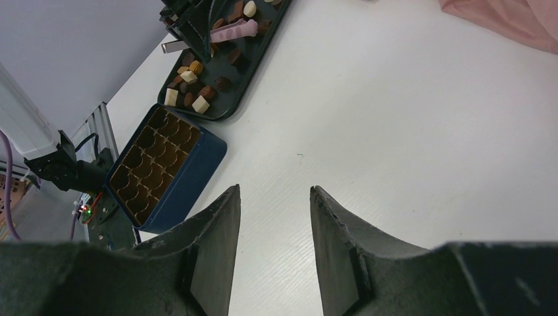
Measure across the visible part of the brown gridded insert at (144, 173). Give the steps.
Real span ≈ 17.3 cm
Endpoints: (125, 204), (180, 118)
Apparent span = sqrt((180 - 125)^2 + (204 - 118)^2) = 102 px
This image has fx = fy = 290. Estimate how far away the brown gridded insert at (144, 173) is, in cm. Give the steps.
Depth = focal length * real span / apparent span = 290 * 17.3 / 102 = 49.2 cm
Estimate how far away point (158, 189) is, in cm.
45.9
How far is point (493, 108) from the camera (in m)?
0.290
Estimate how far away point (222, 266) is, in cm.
9.7
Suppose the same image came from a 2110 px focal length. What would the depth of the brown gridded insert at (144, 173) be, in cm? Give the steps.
Depth = focal length * real span / apparent span = 2110 * 17.3 / 102 = 357.9 cm
